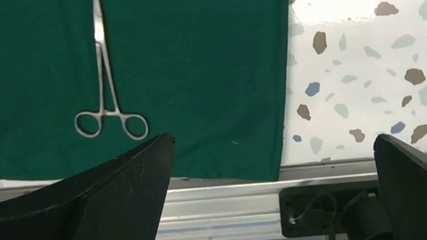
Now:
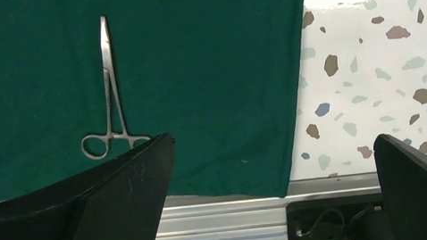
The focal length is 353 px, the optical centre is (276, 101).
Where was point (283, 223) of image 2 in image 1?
[276, 210]
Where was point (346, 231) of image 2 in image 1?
[339, 219]
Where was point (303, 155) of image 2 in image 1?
[294, 137]
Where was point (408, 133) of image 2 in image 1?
[401, 116]
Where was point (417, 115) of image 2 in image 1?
[409, 97]
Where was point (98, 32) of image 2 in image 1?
[91, 6]
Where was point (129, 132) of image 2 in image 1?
[121, 110]
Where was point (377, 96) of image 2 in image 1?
[367, 76]
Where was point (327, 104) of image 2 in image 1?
[317, 84]
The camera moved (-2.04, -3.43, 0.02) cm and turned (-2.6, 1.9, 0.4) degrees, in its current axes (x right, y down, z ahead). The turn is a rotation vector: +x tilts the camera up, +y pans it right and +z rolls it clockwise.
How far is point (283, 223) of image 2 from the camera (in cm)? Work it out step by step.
Same point in image 1: (276, 210)
Lens distortion: small
With the camera's turn undone = (276, 210) rotated by (2.6, -1.9, -0.4) degrees = (265, 193)
Parallax in y = 193 - 223 = -30 px
Pixels from centre = 193 - 101 = 92 px
Depth = (focal length · move down - pixels from centre · move ahead) / parallax = (353 · (-3.43) - 92 · 0.02) / (-30) = (-1210.79 - 1.84) / (-30) = -1212.63 / (-30) = 40.4 cm
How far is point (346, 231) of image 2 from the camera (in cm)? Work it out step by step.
Same point in image 1: (339, 219)
Lens distortion: small
With the camera's turn undone = (339, 219) rotated by (2.6, -1.9, -0.4) degrees = (327, 200)
Parallax in y = 200 - 231 = -31 px
Pixels from centre = 200 - 101 = 99 px
Depth = (focal length · move down - pixels from centre · move ahead) / parallax = (353 · (-3.43) - 99 · 0.02) / (-31) = (-1210.79 - 1.98) / (-31) = -1212.77 / (-31) = 39.1 cm
